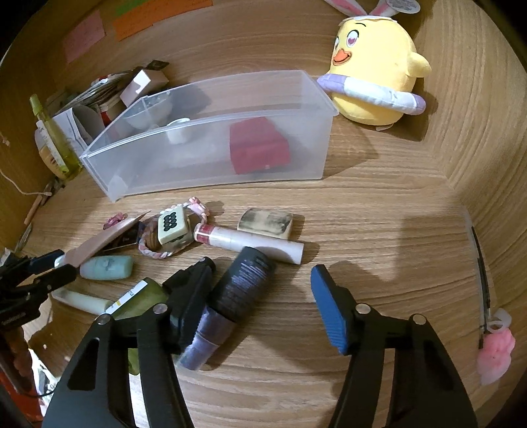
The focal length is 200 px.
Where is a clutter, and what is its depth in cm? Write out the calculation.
Pixel: (273, 223)
Edges: (241, 217), (291, 226)
Size in the image = √((291 − 241)² + (226 − 217)²) = 51 px
Actual size ≈ 4.0 cm
Depth = focal length × actual size ÷ size in the image = 200 × 4.0 ÷ 51 = 15.7 cm
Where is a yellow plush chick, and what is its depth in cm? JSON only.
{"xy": [365, 58], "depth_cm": 16.0}
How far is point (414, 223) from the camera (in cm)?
14.7
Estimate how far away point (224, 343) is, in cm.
11.1
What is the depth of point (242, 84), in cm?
24.1
